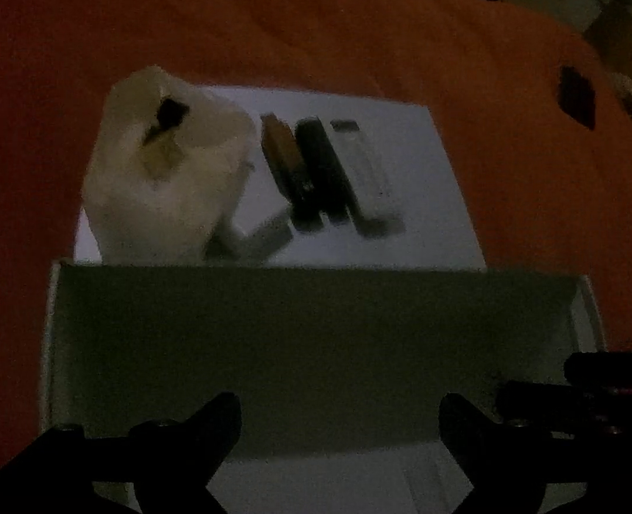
Q: Is the distance from the camera to pixel (602,243) greater than the distance to pixel (336,334)? (Y/N)
A: Y.
Q: How far does pixel (196,44) lie from the point of view of this shot?
A: 20.6 in.
Q: what is distance of pixel (601,61) to the camera
A: 32.3 in.
Q: From the camera, how far is pixel (282,487)?
A: 11.6 in.
Q: What's the z-distance of pixel (286,85) from the camera?
A: 20.2 in.
